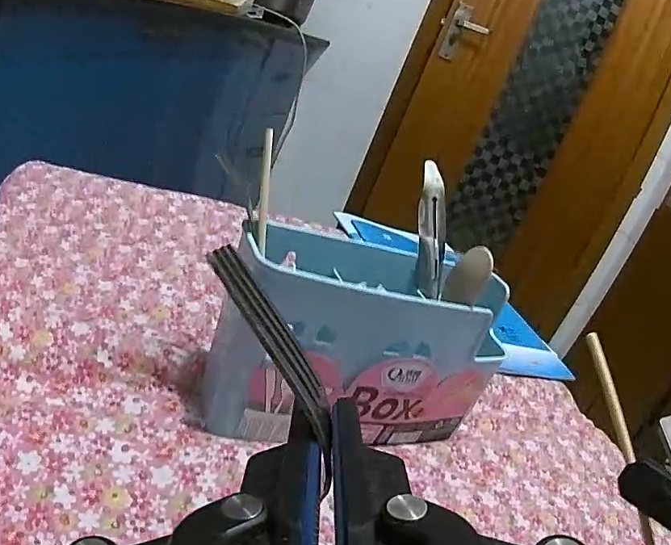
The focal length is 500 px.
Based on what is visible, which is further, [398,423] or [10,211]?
[10,211]

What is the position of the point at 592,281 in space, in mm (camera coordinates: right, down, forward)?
(889, 27, 1558)

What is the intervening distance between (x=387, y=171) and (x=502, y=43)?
0.538 m

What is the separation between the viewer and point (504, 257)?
1597mm

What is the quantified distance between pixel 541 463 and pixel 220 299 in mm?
290

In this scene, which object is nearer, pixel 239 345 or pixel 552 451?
pixel 239 345

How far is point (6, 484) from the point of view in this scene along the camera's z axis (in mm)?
183

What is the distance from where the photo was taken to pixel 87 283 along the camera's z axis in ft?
1.107

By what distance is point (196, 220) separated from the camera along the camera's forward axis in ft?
1.630

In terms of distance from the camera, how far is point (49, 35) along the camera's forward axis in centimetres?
49.4

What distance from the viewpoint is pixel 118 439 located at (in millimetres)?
236

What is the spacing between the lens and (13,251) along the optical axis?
327mm

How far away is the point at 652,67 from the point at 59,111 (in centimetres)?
160.7

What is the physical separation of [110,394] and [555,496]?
31.9cm

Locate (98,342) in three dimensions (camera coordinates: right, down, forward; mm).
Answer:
(-151, 44, 289)

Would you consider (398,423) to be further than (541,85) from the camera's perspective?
No

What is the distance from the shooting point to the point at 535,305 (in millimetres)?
1632
